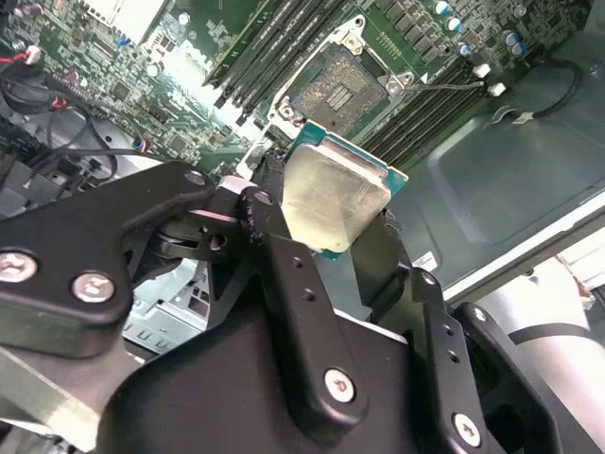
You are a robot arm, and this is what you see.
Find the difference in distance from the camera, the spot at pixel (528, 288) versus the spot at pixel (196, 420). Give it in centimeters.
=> Approx. 32.3 cm.
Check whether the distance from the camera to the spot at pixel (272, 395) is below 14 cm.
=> Yes.
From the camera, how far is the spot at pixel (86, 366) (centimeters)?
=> Approx. 5.8 cm.
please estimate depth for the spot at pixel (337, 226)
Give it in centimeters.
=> Approx. 15.4 cm.
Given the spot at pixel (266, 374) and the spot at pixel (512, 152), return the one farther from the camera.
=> The spot at pixel (512, 152).
